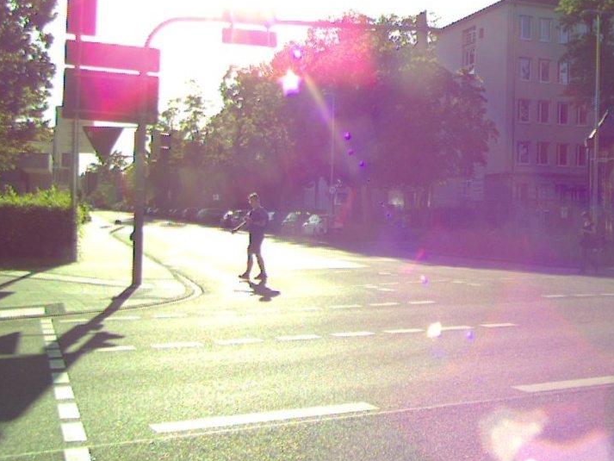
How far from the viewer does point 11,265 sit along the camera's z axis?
59.5ft

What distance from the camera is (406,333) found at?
9.27 m

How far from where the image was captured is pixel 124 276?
17228 mm

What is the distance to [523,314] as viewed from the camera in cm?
1074

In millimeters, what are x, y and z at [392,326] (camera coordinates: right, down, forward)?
(1008, 1068, 9929)

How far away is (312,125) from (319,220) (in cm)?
1681

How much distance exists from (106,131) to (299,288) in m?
5.69

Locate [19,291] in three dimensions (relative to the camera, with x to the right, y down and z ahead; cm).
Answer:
(-447, 91, 1377)

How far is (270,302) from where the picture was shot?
12.7 metres

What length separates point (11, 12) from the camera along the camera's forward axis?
84.7 feet

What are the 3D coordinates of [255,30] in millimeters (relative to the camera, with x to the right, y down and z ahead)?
(-1098, -4187, 18460)

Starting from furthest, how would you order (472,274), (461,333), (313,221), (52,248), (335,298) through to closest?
(313,221), (52,248), (472,274), (335,298), (461,333)

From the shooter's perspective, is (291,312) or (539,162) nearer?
(291,312)

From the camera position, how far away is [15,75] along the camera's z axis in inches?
994

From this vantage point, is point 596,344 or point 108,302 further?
point 108,302

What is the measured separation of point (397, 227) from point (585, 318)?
38.4 metres

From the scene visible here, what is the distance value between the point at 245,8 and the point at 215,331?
426 inches

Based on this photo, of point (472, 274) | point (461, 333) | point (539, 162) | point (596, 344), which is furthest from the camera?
point (539, 162)

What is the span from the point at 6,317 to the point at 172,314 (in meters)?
2.06

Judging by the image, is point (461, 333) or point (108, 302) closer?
point (461, 333)

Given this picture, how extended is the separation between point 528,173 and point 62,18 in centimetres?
5400

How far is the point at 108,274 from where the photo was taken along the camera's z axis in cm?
1745

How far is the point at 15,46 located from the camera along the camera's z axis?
25.9 metres
